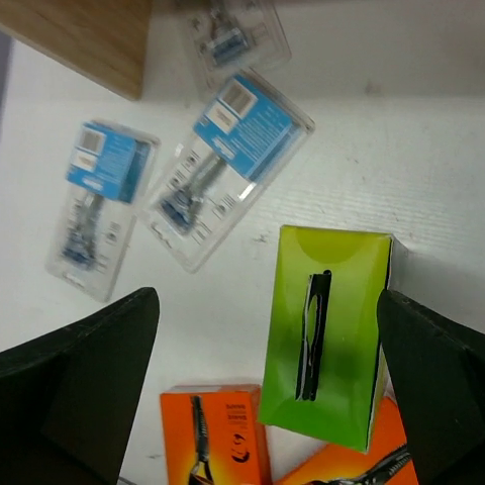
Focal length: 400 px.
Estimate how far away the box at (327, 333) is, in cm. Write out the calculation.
Physical size ≈ 9.4 cm
Edge pixels: (310, 436), (345, 232)
Size in the image = √((345 - 310)² + (436 - 232)²) = 207 px
Depth = focal length · physical size / size in the image = 400 · 9.4 / 207 = 18.2 cm
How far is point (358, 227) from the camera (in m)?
0.358
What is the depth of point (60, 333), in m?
0.098
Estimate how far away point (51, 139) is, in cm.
49.4
